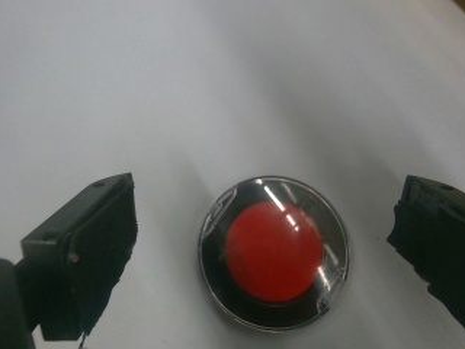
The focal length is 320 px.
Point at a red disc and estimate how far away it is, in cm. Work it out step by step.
Location: (273, 243)
Opposite edges: (273, 202), (273, 301)
Size in pixels = 301 - 202 = 99 px
Physical size ≈ 3.9 cm
Distance from the camera = focal length * physical size / size in pixels = 320 * 3.9 / 99 = 12.6 cm
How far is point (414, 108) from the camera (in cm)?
15.5
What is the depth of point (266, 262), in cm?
12.8
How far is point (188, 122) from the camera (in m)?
0.15
